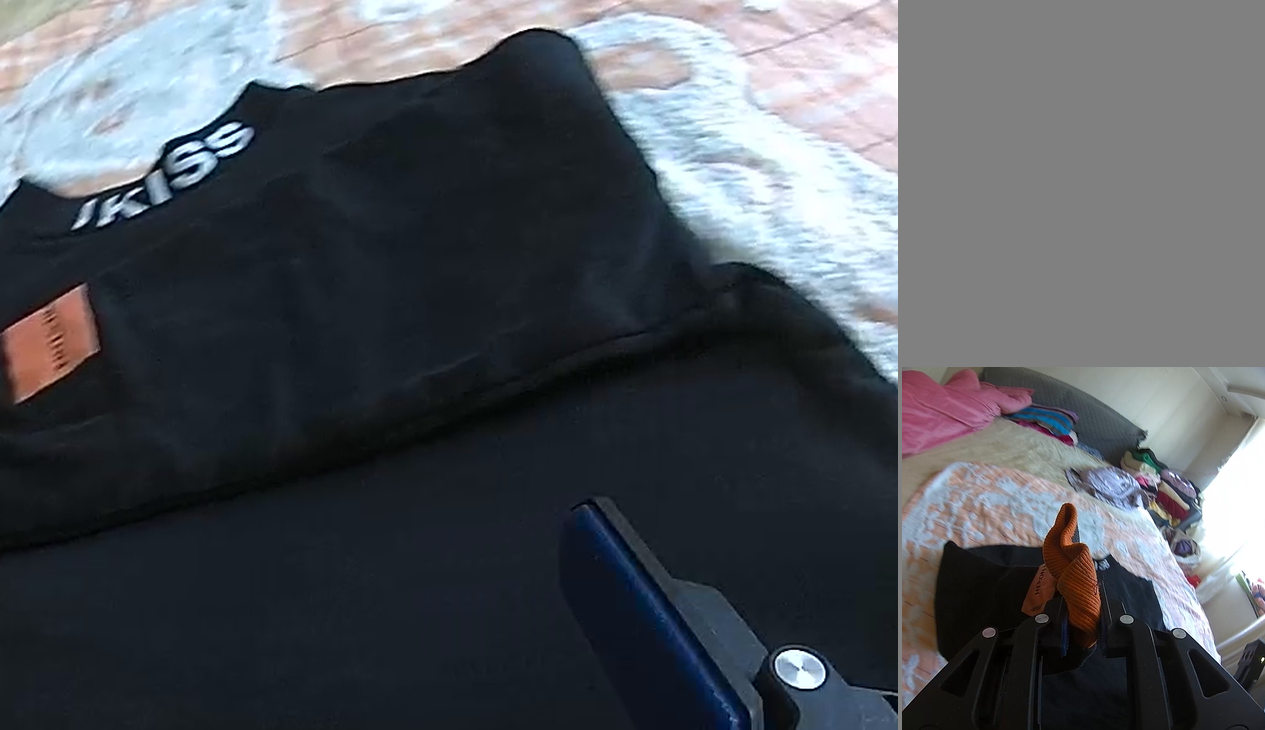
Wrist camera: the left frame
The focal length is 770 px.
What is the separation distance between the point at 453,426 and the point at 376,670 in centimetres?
7.6

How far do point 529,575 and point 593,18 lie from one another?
28.0 cm

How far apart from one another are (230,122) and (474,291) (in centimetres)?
17.4

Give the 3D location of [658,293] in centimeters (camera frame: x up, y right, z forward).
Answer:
(2.0, 6.4, 22.7)

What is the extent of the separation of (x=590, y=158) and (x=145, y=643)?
211 millimetres

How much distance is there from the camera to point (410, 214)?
0.279 m

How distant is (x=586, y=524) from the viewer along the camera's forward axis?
11.0cm

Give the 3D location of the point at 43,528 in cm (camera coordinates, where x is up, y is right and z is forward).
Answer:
(-5.6, -12.8, 22.0)

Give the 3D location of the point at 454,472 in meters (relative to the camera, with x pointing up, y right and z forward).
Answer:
(-0.030, 0.002, 0.212)

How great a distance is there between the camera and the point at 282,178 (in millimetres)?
308

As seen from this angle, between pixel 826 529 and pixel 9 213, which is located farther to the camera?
pixel 9 213

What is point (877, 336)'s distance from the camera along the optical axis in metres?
0.204

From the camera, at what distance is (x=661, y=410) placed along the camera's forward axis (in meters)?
0.208

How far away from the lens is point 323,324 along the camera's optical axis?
25.7 centimetres

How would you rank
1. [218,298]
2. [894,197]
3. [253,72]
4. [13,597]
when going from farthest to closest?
[253,72] > [218,298] > [894,197] > [13,597]

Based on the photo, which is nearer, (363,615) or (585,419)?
(363,615)

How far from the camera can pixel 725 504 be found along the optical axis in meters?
0.181

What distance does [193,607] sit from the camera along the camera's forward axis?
0.197m

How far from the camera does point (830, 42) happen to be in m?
0.296

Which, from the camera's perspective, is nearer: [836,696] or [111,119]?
[836,696]

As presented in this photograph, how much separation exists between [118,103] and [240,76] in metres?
0.088

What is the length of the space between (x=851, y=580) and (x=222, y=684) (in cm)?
15.4

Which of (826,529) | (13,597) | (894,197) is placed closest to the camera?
(826,529)
